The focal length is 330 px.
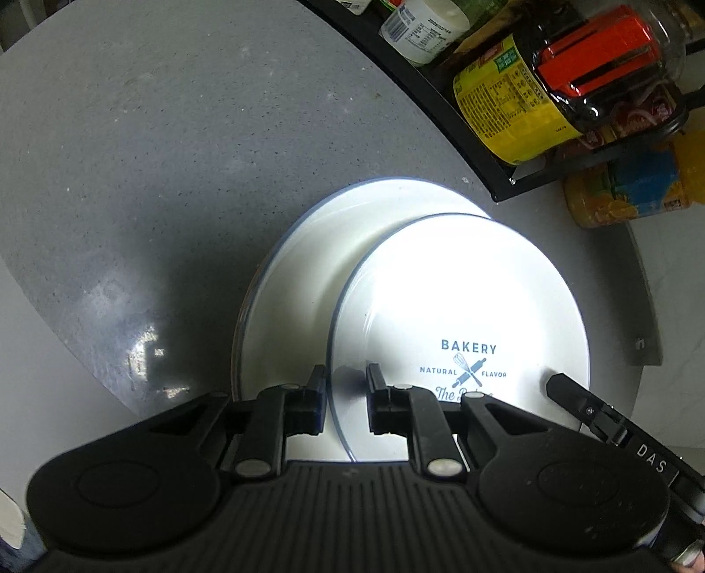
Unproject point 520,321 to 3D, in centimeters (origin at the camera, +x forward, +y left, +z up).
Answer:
(18.7, -10.8, -1.8)

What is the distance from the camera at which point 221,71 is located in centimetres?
16.8

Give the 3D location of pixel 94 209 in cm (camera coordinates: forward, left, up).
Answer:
(13.3, 13.6, 4.5)

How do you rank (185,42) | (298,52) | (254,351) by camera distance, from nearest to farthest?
1. (254,351)
2. (185,42)
3. (298,52)

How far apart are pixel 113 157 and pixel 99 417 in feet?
0.463

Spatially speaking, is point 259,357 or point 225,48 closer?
point 259,357

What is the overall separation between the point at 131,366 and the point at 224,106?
0.158m

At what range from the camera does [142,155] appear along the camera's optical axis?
0.478 ft

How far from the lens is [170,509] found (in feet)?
0.142

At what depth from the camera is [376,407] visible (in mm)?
105

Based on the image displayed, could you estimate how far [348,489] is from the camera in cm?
5.5

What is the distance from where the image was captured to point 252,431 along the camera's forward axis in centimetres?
7.3

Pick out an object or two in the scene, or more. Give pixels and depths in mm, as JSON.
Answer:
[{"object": "larger white plate", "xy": [304, 282], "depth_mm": 137}, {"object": "bench", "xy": [146, 146], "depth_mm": 147}, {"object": "BAKERY plate", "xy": [458, 318], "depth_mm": 178}, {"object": "black rack", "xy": [441, 128], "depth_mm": 243}]

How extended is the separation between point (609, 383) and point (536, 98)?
430 millimetres

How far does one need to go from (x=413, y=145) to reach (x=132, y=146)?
7.58 inches

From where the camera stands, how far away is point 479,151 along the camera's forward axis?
23.3cm

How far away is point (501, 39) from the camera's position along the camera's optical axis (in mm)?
190

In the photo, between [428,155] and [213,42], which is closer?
[213,42]
